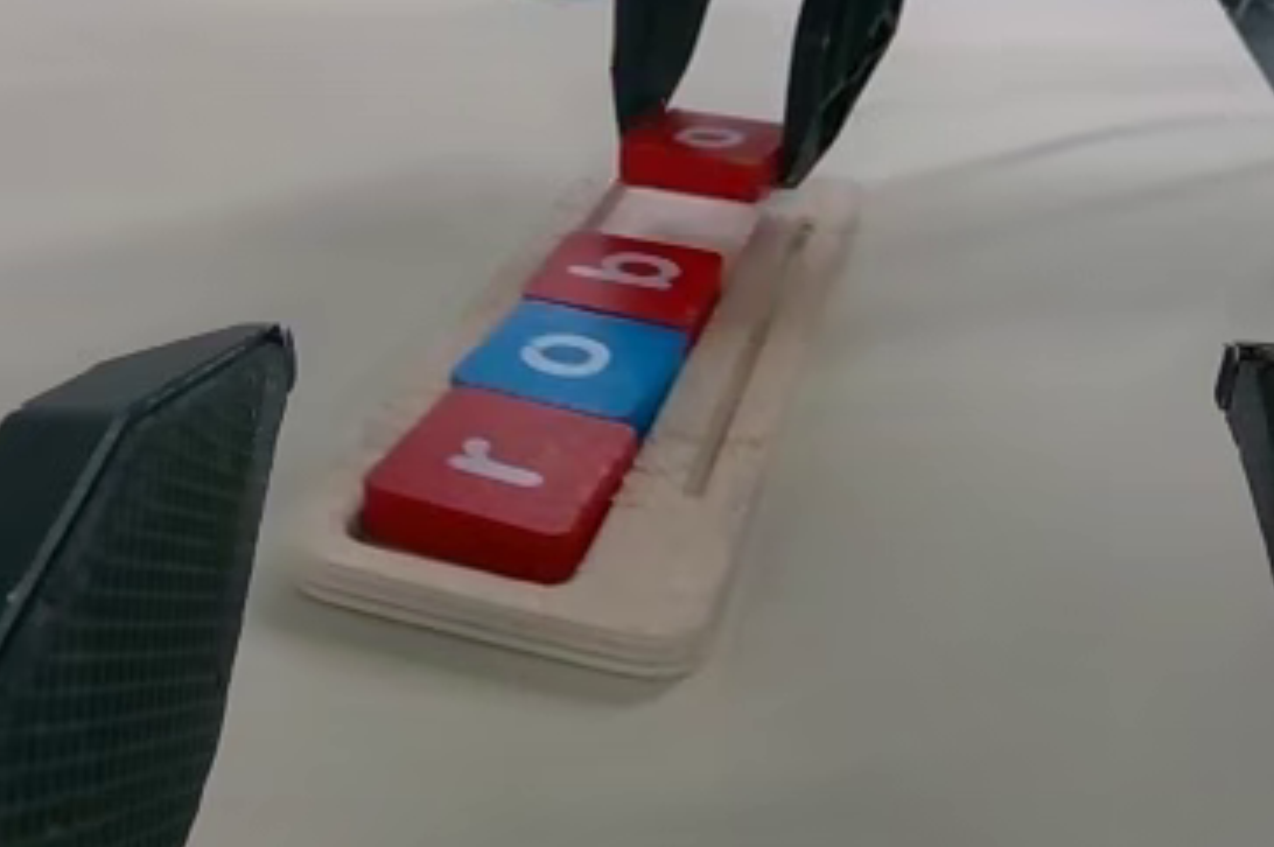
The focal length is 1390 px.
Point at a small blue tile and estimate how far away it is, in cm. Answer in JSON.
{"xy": [568, 358], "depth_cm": 22.1}
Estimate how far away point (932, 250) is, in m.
0.290
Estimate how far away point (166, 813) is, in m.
0.077
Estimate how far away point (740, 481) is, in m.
0.204
